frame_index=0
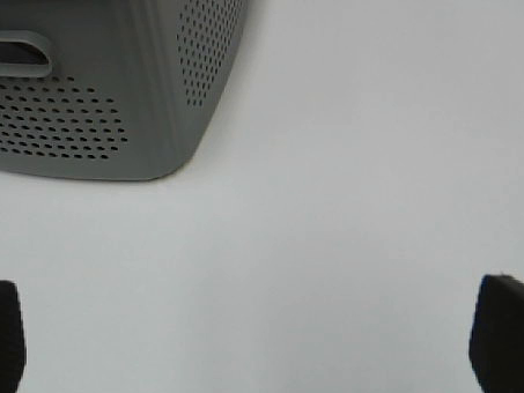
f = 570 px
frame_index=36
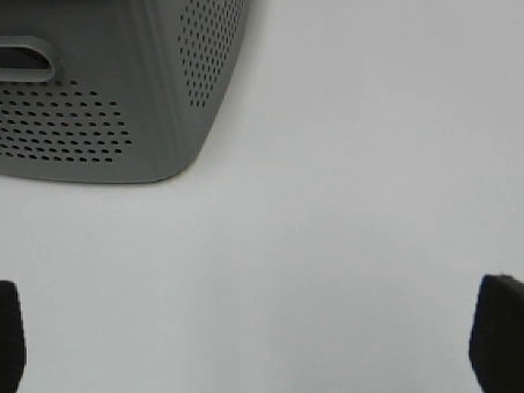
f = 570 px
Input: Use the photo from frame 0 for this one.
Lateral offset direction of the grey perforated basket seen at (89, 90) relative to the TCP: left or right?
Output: Confirmed: left.
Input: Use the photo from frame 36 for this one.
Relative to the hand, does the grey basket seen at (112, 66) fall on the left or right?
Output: Left, no doubt.
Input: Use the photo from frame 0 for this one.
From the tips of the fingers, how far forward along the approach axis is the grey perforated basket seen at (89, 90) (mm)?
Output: The grey perforated basket seen at (89, 90) is 274 millimetres ahead.
